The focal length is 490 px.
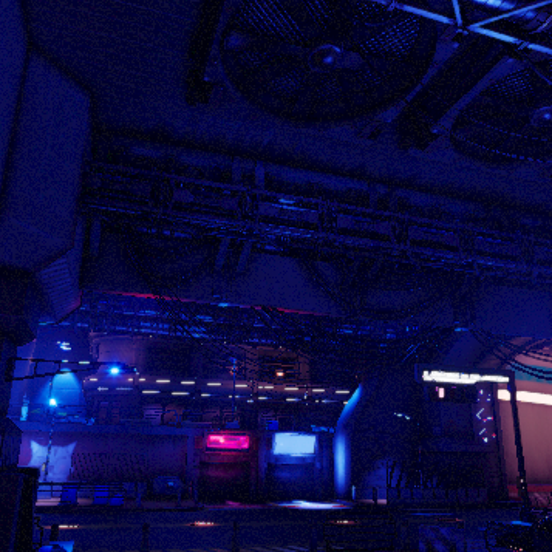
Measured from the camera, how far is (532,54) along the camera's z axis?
10974mm

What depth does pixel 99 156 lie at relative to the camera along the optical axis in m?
15.0

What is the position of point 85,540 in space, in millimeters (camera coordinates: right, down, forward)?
(-7332, 10198, 18060)

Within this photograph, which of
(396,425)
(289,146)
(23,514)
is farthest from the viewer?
(396,425)

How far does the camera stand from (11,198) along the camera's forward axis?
10988 millimetres

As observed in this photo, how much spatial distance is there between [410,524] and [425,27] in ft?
75.2

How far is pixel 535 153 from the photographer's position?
49.7 feet

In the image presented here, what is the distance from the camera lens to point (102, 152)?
49.5ft

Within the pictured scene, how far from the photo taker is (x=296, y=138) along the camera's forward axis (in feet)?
51.8

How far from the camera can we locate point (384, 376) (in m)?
39.2

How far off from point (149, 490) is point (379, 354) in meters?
18.6

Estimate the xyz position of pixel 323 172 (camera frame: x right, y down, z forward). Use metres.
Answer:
(1.63, -3.54, 17.65)

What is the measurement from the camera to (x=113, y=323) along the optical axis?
30865mm

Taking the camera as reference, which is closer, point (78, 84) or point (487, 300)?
point (78, 84)

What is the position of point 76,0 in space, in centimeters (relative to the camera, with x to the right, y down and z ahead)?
(-440, -598, 1108)

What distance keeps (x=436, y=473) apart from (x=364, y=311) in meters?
22.2

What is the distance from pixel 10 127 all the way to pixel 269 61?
6.08 meters

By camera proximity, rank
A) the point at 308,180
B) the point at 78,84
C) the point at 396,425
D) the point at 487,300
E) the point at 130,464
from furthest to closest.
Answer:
the point at 396,425 → the point at 130,464 → the point at 487,300 → the point at 308,180 → the point at 78,84

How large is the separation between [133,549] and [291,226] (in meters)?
12.6

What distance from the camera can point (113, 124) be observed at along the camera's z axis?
595 inches

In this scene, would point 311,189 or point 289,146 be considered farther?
point 311,189

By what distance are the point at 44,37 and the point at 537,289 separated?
70.4ft

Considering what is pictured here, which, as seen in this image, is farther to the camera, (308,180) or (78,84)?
(308,180)
